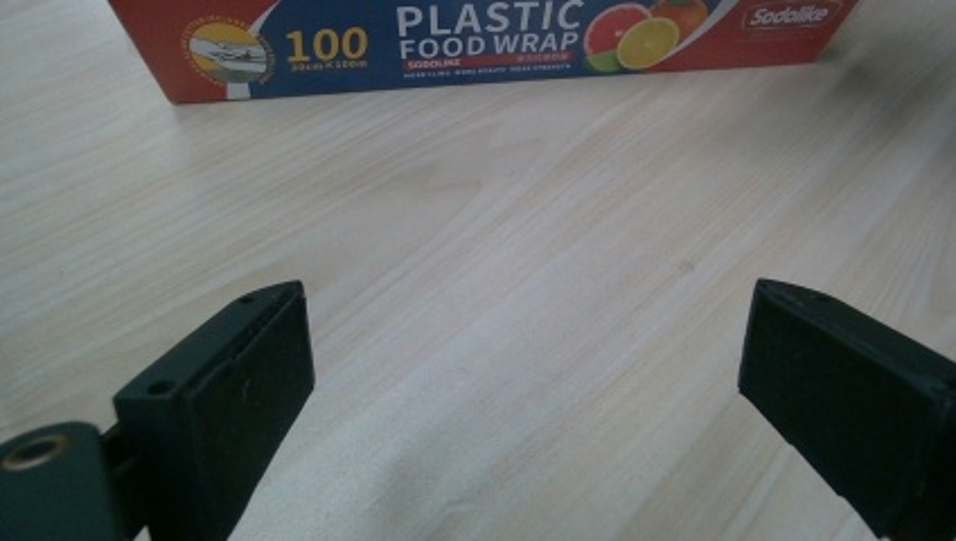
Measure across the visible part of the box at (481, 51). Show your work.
Actual size ≈ 33.5 cm
Opposite edges: (138, 51), (821, 51)
Size in the image = 821 − 138 = 683 px
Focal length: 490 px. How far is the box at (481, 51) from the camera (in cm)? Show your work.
Distance from the camera = focal length × actual size ÷ size in the image = 490 × 33.5 ÷ 683 = 24.0 cm
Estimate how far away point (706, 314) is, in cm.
18.7
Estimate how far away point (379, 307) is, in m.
0.18
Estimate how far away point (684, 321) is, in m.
0.19
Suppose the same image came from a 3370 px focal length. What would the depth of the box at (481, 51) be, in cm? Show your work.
Distance from the camera = focal length × actual size ÷ size in the image = 3370 × 33.5 ÷ 683 = 165.3 cm
